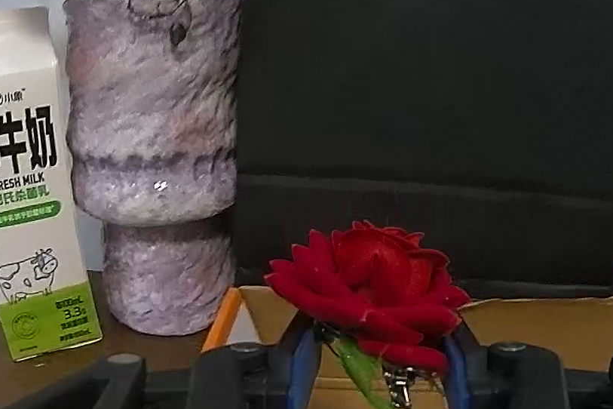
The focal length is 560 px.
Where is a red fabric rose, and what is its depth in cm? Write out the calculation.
Position in the image: (372, 282)
Endpoints: (290, 260), (458, 316)
Size in pixels = √((458 - 290)² + (316 - 260)²) = 177 px
True size ≈ 4.3 cm
Distance from the camera = focal length · true size / size in pixels = 560 · 4.3 / 177 = 13.6 cm
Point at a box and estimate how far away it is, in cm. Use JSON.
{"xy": [3, 54], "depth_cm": 28.7}
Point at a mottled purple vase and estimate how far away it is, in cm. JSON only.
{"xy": [149, 64], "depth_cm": 31.1}
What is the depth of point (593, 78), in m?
0.32
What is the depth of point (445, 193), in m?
0.35
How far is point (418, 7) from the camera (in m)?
0.32
